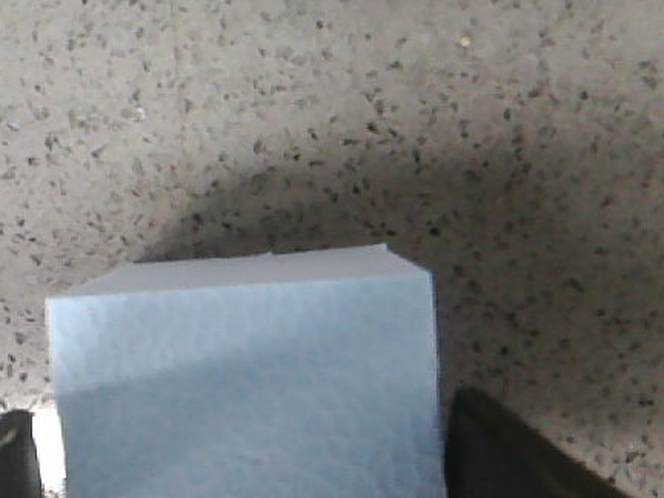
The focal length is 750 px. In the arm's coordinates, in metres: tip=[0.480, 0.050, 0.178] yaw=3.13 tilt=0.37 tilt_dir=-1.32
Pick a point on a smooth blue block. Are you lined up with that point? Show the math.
Smooth blue block: pixel (246, 400)
Spot straight below the gripper: (257, 456)
Offset right in the image ≈ -0.001 m
Offset up in the image ≈ 0.008 m
Image right, in the arm's axes = (cos(yaw), sin(yaw)) = (cos(3.13), sin(3.13)) = (-1.000, 0.012)
Image up, in the arm's axes = (-sin(yaw), cos(yaw)) = (-0.012, -1.000)
Move = offset right * image right + offset up * image up = -0.001 * (-1.000, 0.012) + 0.008 * (-0.012, -1.000) = (0.001, -0.008) m
Goal = tip + move = (0.480, 0.050) + (0.001, -0.008) = (0.481, 0.042) m
Length of the move = sqrt(0.001^2 + (-0.008)^2) = 0.008 m
Lined up (within 0.02 m)? 0.008 < 0.02, so yes
